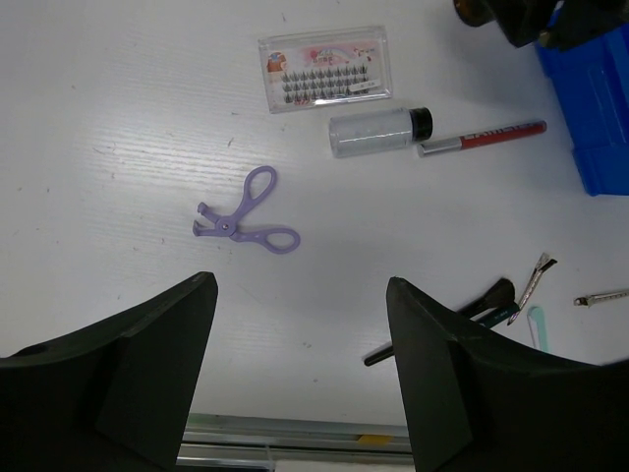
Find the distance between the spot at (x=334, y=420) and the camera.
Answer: 408 millimetres
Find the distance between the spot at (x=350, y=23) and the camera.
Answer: 354 millimetres
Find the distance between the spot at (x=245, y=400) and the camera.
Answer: 392 millimetres
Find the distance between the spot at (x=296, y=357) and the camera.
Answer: 393 millimetres
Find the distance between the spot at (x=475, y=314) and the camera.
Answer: 407 millimetres
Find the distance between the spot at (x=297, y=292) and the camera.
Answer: 383 millimetres
